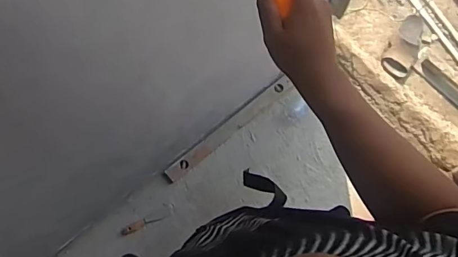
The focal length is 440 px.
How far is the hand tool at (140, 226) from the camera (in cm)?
154.6
